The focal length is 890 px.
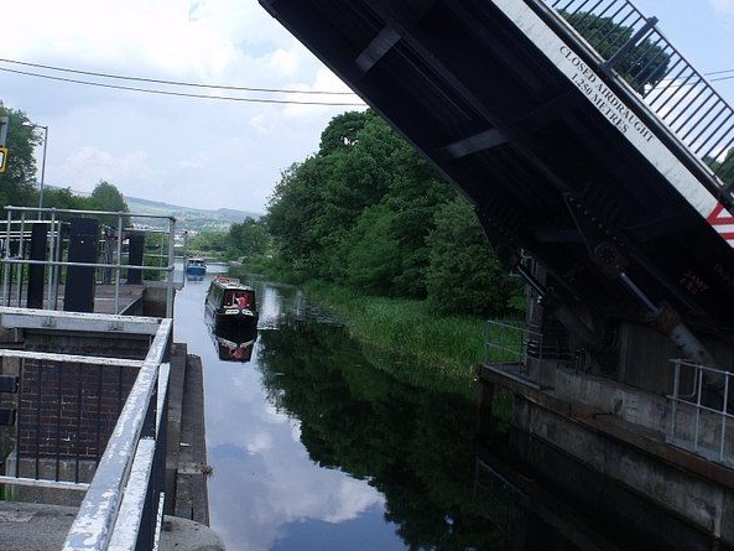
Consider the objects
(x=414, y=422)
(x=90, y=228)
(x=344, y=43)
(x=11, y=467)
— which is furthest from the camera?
(x=414, y=422)

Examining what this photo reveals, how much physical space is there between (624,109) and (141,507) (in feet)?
23.2

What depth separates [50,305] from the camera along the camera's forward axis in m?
8.79

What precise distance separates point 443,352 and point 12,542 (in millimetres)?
18704

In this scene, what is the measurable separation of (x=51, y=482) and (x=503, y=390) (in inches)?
605

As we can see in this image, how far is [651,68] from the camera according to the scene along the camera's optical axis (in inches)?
324

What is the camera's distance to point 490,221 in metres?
11.9

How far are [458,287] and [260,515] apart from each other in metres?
16.2

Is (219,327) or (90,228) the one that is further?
(219,327)

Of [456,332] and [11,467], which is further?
[456,332]

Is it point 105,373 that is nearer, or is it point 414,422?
point 105,373

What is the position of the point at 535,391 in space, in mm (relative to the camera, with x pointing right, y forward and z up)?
(2604, 14042, -1799)

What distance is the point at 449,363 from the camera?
73.0 feet

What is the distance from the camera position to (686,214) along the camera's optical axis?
8.67 metres

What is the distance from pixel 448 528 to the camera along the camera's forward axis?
1127cm

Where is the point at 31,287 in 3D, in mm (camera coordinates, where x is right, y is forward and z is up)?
(-3245, 8471, -122)

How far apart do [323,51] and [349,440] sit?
760 cm

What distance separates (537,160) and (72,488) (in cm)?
570

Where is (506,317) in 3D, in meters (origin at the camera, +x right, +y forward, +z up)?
(4.20, 27.09, -1.26)

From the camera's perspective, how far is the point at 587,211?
373 inches

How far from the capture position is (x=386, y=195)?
43331 millimetres

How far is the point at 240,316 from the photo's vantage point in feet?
100

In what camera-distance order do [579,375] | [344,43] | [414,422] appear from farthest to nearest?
[414,422] → [579,375] → [344,43]
